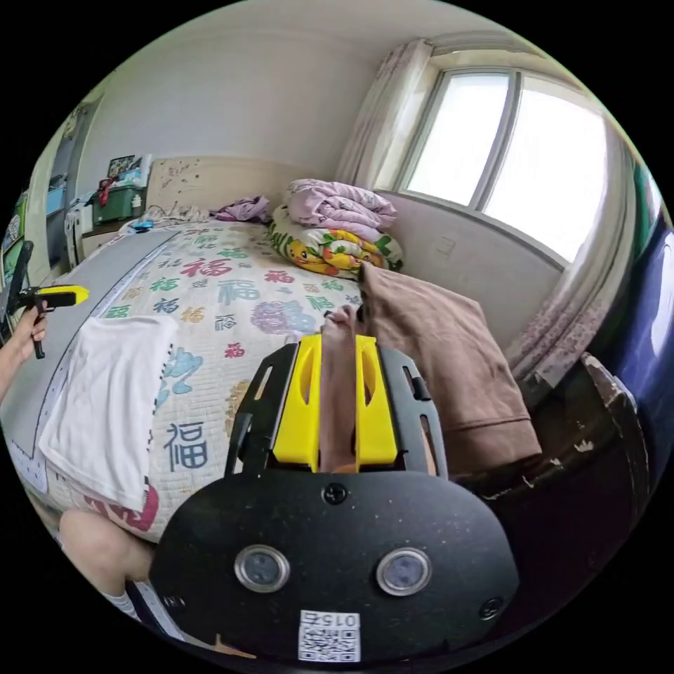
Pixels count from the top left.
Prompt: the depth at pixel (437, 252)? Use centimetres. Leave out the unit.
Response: 109.6

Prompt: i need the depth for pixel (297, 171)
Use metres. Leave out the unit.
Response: 1.848

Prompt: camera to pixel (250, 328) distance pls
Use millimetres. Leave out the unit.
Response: 571

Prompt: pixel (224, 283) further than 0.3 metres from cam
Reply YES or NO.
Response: YES

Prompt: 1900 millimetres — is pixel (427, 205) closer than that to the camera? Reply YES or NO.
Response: YES

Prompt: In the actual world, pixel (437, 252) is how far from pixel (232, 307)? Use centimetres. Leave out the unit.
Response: 119.9

